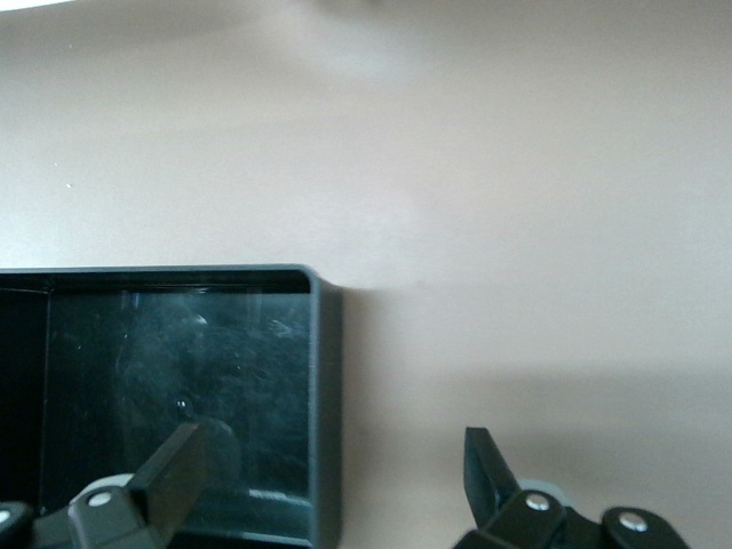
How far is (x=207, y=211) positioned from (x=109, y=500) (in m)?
0.350

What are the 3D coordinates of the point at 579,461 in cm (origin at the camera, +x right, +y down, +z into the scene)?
(16.2, 14.3, 33.9)

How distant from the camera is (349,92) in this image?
0.403 m

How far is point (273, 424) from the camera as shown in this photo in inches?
15.27

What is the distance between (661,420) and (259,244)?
14.12 inches

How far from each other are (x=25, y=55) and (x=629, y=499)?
72.3 cm

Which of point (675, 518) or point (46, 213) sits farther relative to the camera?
point (46, 213)

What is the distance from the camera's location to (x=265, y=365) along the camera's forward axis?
0.393 m

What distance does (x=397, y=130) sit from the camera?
39.1 centimetres

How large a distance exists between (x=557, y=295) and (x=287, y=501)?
0.286 m

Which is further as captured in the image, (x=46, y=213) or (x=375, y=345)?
(x=46, y=213)

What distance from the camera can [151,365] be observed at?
417 mm

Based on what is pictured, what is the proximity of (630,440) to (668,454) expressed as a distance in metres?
0.027

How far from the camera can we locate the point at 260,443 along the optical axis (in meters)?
0.389

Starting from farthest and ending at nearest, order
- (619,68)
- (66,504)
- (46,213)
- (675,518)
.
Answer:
1. (46,213)
2. (66,504)
3. (619,68)
4. (675,518)

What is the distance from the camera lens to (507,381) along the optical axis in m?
0.354

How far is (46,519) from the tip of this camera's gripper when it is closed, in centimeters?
8.8

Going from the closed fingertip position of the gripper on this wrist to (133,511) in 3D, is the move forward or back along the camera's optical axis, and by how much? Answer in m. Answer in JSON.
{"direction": "back", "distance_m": 0.059}

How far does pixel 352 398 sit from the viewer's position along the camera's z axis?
1.245 feet

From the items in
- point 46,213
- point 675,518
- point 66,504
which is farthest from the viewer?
point 46,213

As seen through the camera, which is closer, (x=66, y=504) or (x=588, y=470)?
(x=588, y=470)

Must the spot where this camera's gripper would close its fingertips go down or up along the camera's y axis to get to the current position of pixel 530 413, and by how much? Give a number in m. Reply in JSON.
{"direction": "down", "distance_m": 0.049}

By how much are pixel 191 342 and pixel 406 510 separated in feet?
0.789

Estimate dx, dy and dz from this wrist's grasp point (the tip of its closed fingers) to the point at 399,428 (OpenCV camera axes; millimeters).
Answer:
(37, 67, 205)

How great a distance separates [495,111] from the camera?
37.5 centimetres

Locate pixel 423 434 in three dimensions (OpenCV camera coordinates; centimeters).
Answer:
(4.5, 13.0, 36.5)

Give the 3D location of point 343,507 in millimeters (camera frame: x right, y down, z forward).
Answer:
(-21, 196, 373)
